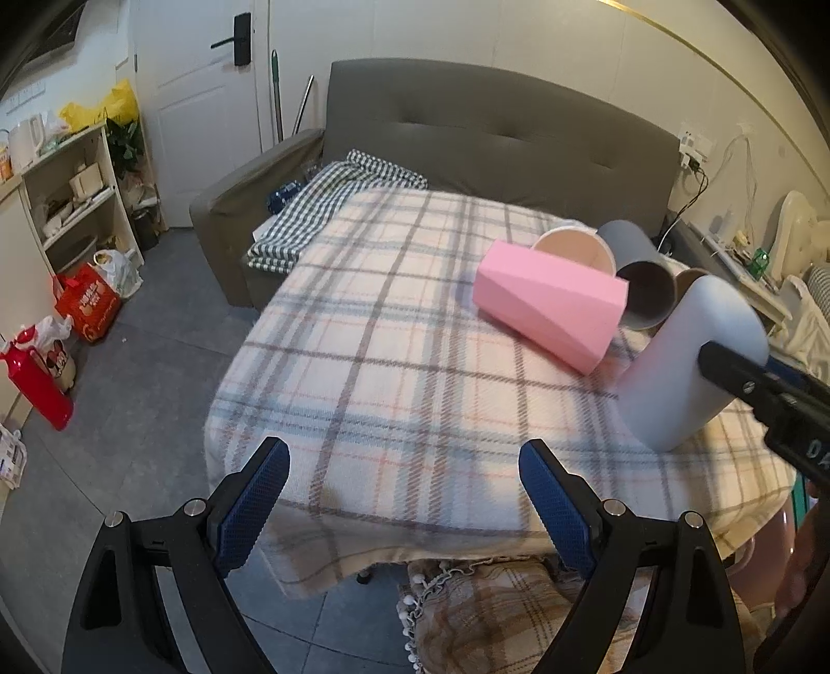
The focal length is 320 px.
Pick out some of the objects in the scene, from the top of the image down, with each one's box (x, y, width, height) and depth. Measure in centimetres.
gray sofa: [190, 59, 489, 249], 73.4 cm
checkered cloth: [247, 149, 181, 125], 59.6 cm
checkered cloth: [206, 189, 588, 408], 16.7 cm
dark gray cup: [598, 220, 78, 110], 22.0 cm

